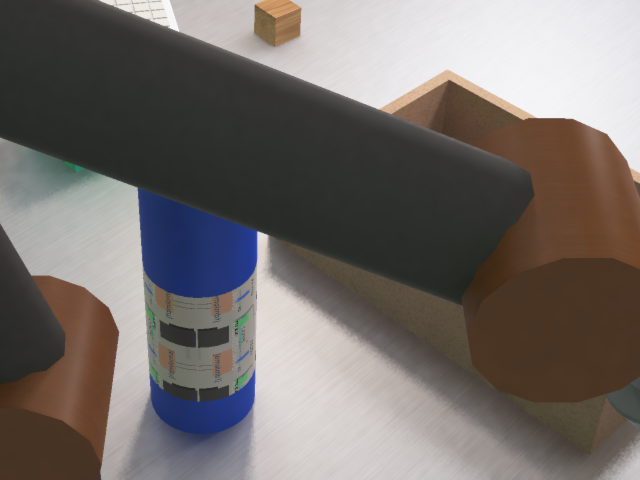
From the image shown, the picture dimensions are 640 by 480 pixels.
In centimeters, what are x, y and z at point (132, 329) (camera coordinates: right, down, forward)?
(-16.7, 8.0, 113.5)

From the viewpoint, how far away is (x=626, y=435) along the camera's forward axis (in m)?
1.07

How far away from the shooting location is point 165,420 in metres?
1.05

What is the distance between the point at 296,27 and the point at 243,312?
60.4 cm

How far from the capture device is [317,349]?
1.13 m

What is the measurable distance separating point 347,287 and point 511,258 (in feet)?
1.89

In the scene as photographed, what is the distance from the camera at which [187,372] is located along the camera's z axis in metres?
1.00

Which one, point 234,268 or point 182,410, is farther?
point 182,410

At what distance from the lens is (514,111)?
4.214ft

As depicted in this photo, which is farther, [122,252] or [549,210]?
[122,252]

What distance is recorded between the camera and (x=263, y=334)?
113.7cm

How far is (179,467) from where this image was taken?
1.02m

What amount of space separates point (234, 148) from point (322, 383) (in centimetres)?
51.8

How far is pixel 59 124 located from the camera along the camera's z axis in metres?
0.60

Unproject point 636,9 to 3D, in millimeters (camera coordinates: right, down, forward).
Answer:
(396, -288, 1594)

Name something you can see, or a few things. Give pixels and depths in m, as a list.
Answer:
- cube [277, 21]: 1.472 m

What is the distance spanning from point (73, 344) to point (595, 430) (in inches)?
17.95

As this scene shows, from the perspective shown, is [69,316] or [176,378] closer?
[69,316]
